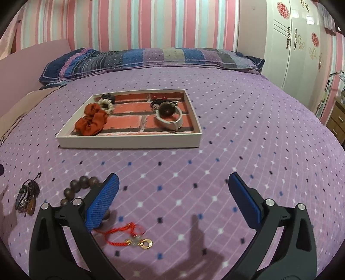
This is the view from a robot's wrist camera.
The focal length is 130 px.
### Compare the depth of the pale scrunchie at pixel x=105, y=105 and the point at x=130, y=85; which is closer to the camera?
The pale scrunchie at pixel x=105, y=105

### Compare the depth of the bed at pixel x=237, y=129 and the point at x=173, y=143; which is closer to the camera?
The point at x=173, y=143

### Compare the depth of the point at x=106, y=53 and the point at x=271, y=134; which is closer to the camera?
The point at x=271, y=134

### Compare the depth of the point at x=161, y=210 and the orange scrunchie at pixel x=92, y=121; which is closer to the camera?
The point at x=161, y=210

### Find the real distance, not the image one, between the orange scrunchie at pixel x=92, y=121 and the pale scrunchie at pixel x=105, y=105.
Roughly 10 centimeters

